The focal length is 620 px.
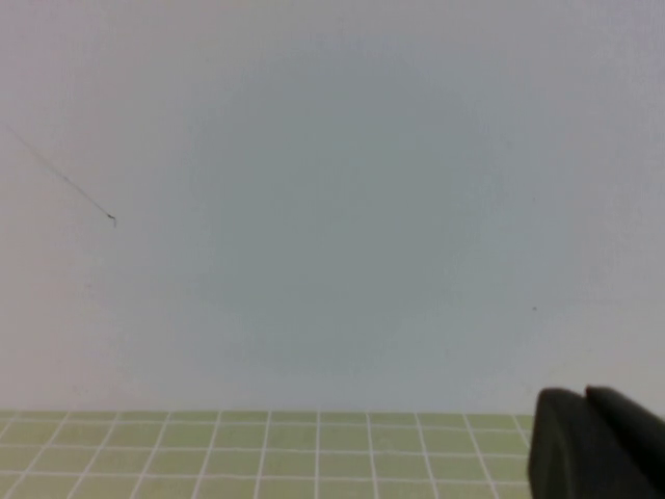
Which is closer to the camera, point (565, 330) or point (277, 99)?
point (277, 99)

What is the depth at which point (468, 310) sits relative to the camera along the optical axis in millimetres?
521

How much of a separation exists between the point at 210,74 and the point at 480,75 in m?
0.195

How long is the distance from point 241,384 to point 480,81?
12.33 inches

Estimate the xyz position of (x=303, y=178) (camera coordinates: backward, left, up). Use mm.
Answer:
(-477, 15, 60)

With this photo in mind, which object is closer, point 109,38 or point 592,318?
point 109,38

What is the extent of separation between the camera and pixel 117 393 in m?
0.541

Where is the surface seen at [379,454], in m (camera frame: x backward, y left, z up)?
(-0.505, -0.045, -0.159)

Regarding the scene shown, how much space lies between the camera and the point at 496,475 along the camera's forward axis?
0.489 meters

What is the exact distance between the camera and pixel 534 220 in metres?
0.494

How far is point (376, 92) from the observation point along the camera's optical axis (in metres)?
0.456

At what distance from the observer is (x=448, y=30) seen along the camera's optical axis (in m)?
0.443

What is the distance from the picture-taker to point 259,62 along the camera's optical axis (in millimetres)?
448

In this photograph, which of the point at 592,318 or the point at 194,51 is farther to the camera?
the point at 592,318

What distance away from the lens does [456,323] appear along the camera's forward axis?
52.6 cm

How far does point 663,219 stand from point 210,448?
402 millimetres

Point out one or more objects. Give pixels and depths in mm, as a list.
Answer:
- thin dark scratch (63,177): 477 mm

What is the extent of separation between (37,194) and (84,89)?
9.0 centimetres
